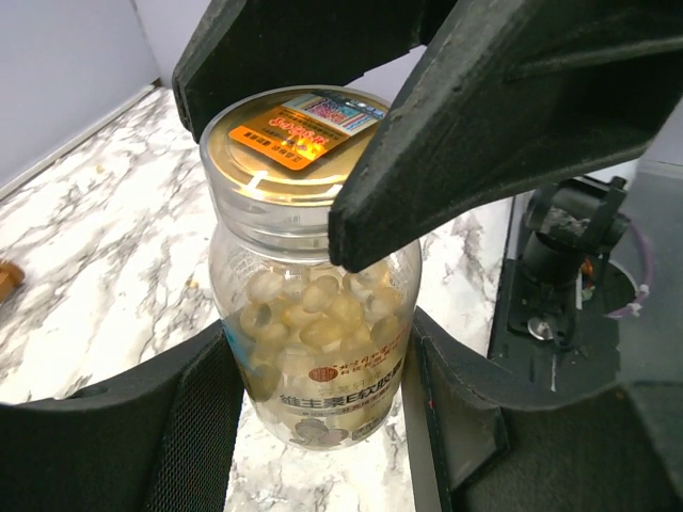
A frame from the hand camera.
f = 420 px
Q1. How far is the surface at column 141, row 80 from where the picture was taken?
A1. 84.7 cm.

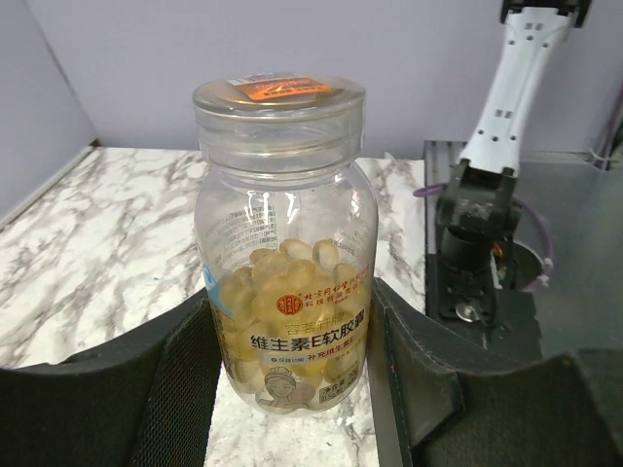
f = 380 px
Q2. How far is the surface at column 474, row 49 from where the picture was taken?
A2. 61.2 cm.

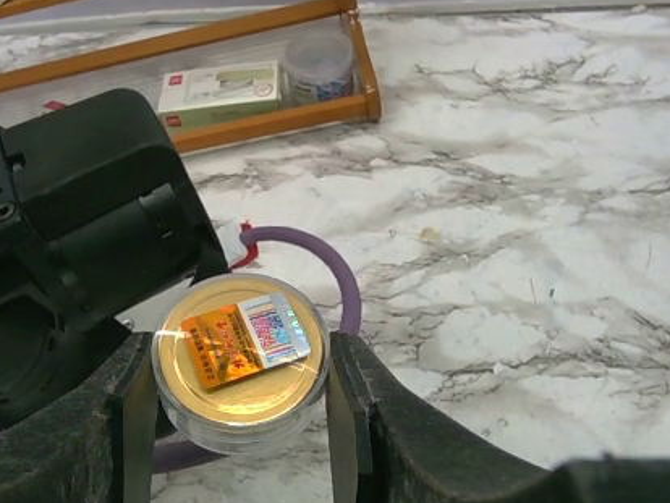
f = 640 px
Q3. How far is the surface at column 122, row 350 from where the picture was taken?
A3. 12.7 cm.

